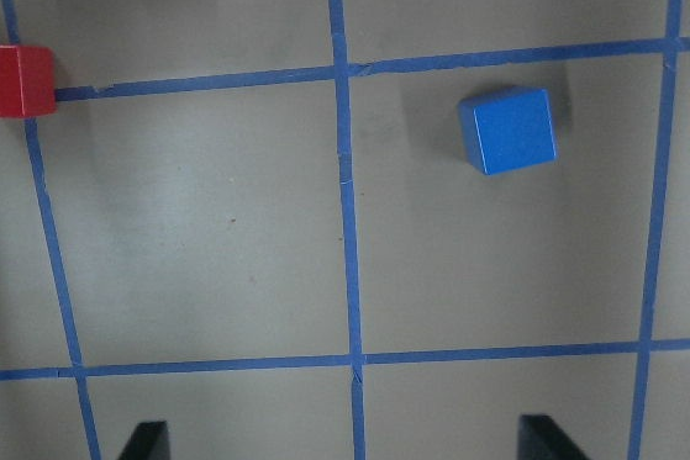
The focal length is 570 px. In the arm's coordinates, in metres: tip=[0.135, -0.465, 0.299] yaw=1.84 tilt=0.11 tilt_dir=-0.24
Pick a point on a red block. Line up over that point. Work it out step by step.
Red block: pixel (3, 82)
Going straight down, the gripper lands at: (336, 221)
Error right in the picture ~ -0.229 m
Error up in the picture ~ 0.112 m
Picture right, in the arm's axes = (cos(yaw), sin(yaw)) = (cos(1.84), sin(1.84)) = (-0.266, 0.964)
Picture up, in the arm's axes = (-sin(yaw), cos(yaw)) = (-0.964, -0.266)
Move = error right * picture right + error up * picture up = -0.229 * (-0.266, 0.964) + 0.112 * (-0.964, -0.266) = (-0.047, -0.251) m
Goal = tip + move = (0.135, -0.465) + (-0.047, -0.251) = (0.088, -0.716) m
Distance to move = sqrt((-0.047)**2 + (-0.251)**2) = 0.255 m
Lined up before moving (within 0.02 m)? 0.255 >= 0.02, so no
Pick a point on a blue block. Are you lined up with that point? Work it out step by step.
Blue block: pixel (507, 125)
Going straight down, the gripper lands at: (336, 221)
Error right in the picture ~ 0.114 m
Error up in the picture ~ 0.076 m
Picture right, in the arm's axes = (cos(yaw), sin(yaw)) = (cos(1.84), sin(1.84)) = (-0.266, 0.964)
Picture up, in the arm's axes = (-sin(yaw), cos(yaw)) = (-0.964, -0.266)
Move = error right * picture right + error up * picture up = 0.114 * (-0.266, 0.964) + 0.076 * (-0.964, -0.266) = (-0.104, 0.090) m
Goal = tip + move = (0.135, -0.465) + (-0.104, 0.090) = (0.031, -0.375) m
Distance to move = sqrt((-0.104)**2 + 0.090**2) = 0.138 m
Lined up (within 0.02 m)? 0.138 >= 0.02, so no
